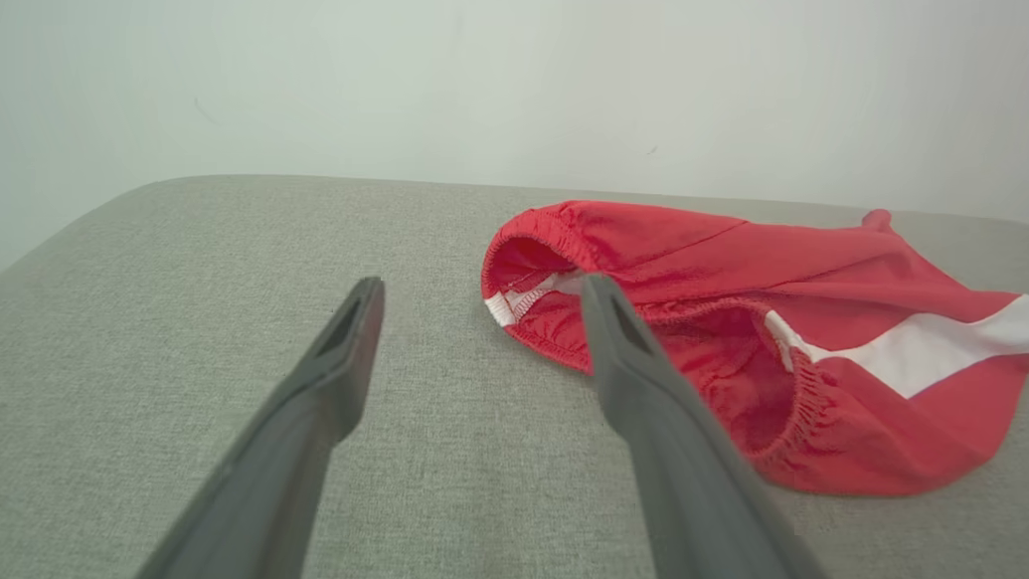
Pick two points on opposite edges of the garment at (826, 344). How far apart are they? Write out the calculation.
Actual size: about 25.5 cm
Opposite edges: (546, 207), (1005, 433)
Apparent size = sqrt((1005 - 546)^2 + (433 - 207)^2) = 512 px
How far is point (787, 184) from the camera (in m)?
0.672
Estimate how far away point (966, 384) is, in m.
0.245
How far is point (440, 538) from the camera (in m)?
0.187
